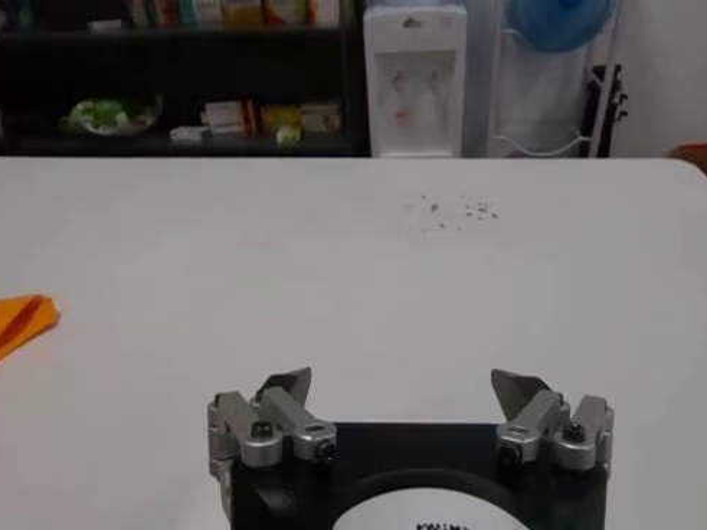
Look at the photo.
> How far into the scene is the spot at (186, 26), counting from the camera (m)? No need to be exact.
about 1.67 m
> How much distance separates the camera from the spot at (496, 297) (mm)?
about 414 mm
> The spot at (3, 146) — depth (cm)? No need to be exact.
about 189 cm
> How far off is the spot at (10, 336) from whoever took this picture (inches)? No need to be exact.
about 17 in
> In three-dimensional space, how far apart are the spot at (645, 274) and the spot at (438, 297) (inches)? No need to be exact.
about 8 in
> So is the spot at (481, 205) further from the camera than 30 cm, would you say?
yes
